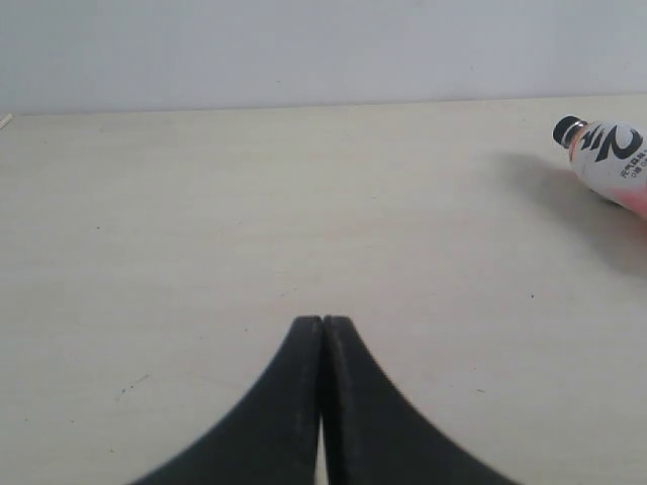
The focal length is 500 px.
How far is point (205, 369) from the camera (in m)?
0.322
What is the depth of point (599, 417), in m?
0.290
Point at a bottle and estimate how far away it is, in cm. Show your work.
Pixel: (608, 151)
Edge pixels: (592, 189), (624, 124)
Size in pixels = √((624 − 592)² + (189 − 124)²) = 72 px
True size ≈ 6.2 cm
Distance from the camera = focal length × true size ÷ size in pixels = 500 × 6.2 ÷ 72 = 43.1 cm
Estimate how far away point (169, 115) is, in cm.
64.8
